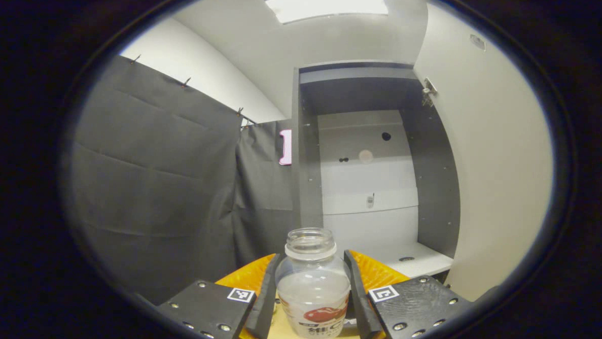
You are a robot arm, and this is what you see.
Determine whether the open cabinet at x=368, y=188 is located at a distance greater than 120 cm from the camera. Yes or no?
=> No
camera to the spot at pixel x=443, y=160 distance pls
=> 31.1 cm
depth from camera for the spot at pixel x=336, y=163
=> 60.7 cm
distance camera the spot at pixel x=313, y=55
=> 172.1 cm
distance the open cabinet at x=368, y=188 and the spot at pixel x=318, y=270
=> 51.3 cm
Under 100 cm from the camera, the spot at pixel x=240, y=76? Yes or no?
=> No
